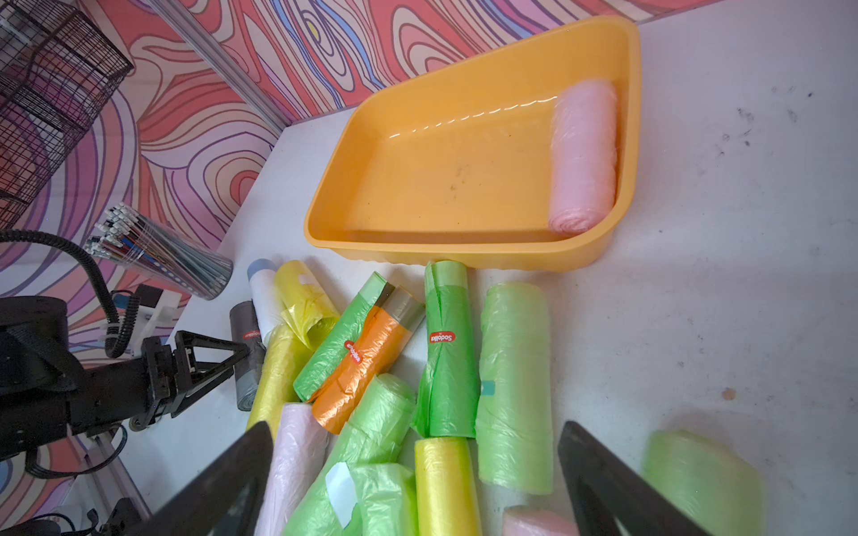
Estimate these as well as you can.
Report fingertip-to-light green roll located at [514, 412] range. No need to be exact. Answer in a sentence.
Right now, the light green roll located at [514, 412] is 14 cm from the gripper tips.
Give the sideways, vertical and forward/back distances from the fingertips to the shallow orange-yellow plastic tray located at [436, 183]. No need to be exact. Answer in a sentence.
The end effector reaches the shallow orange-yellow plastic tray with its fingertips after moving 3 cm to the right, 0 cm up and 35 cm forward.
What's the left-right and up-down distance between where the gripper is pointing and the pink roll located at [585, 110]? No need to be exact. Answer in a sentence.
To center the pink roll located at [585, 110] on the tool axis, the gripper moves 16 cm to the right and 9 cm up.
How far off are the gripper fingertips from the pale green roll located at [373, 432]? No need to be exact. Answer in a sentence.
From the fingertips, the distance to the pale green roll located at [373, 432] comes to 18 cm.
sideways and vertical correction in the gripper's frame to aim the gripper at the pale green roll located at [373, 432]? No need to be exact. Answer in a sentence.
In gripper coordinates, pointing the fingers straight at the pale green roll located at [373, 432] calls for a shift of 4 cm to the left and 14 cm down.
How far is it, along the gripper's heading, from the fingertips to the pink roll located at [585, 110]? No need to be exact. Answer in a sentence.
In the gripper's forward direction, the gap from the tips to the pink roll located at [585, 110] measures 25 cm.
